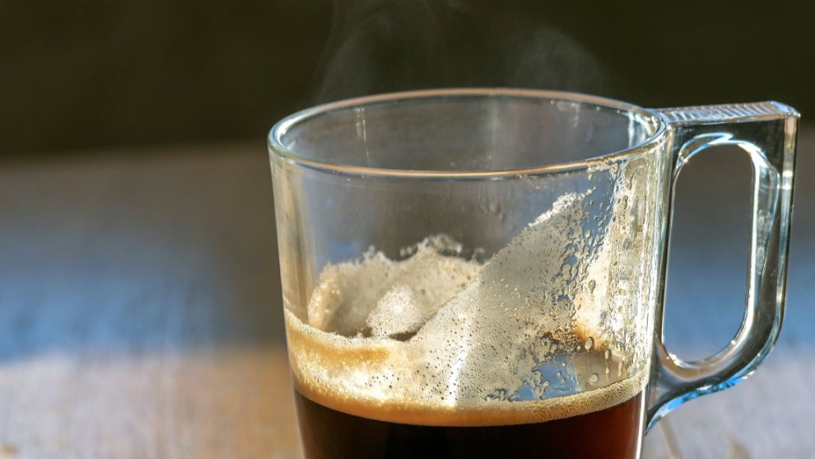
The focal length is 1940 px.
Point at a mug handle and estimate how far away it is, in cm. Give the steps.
Pixel: (764, 253)
Edge pixels: (707, 392), (752, 105)
Span in pixels = √((752 - 707)² + (392 - 105)²) = 291 px
True span ≈ 5.8 cm
Distance from the camera = focal length × true span / span in pixels = 1940 × 5.8 / 291 = 38.7 cm
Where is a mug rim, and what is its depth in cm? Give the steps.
Pixel: (469, 92)
Edge pixels: (267, 140), (665, 128)
Span in pixels = √((665 - 267)² + (140 - 128)²) = 398 px
True span ≈ 7.6 cm
Distance from the camera = focal length × true span / span in pixels = 1940 × 7.6 / 398 = 37.0 cm
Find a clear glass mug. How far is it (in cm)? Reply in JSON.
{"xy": [498, 327], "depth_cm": 35.5}
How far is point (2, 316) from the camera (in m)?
0.537
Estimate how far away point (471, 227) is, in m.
0.370
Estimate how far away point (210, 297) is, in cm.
55.0
